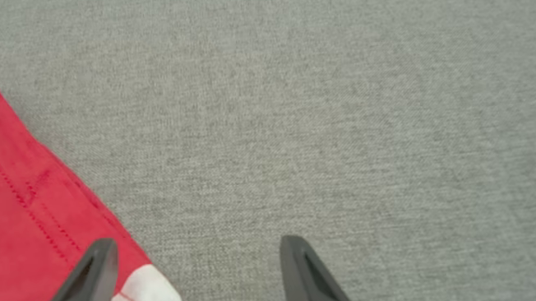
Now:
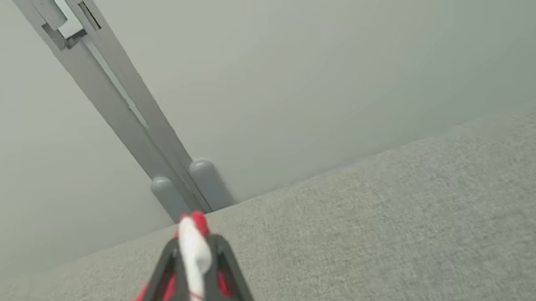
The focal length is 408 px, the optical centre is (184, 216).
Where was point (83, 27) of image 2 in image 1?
out of view
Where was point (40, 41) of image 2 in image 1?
out of view
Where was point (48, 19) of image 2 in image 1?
out of view
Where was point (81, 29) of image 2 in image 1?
out of view
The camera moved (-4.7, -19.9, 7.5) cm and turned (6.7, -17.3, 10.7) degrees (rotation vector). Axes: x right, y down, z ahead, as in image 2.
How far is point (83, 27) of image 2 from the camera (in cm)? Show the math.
Same point in image 1: out of view, so can't triangulate
Depth ≈ 48.8 cm
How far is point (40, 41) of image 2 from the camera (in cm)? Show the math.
Same point in image 1: out of view, so can't triangulate
Depth ≈ 50.0 cm
